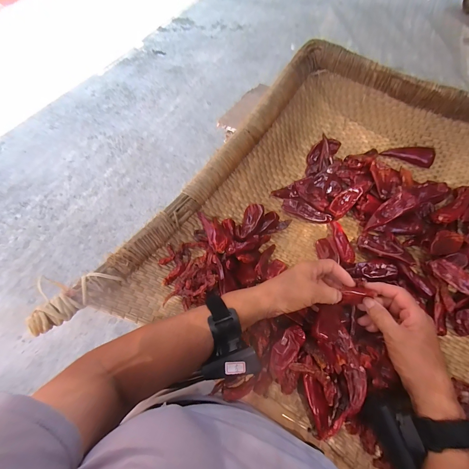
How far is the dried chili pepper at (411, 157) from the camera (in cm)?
49.9
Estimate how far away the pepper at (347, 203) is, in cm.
47.3
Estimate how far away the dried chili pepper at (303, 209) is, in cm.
48.6
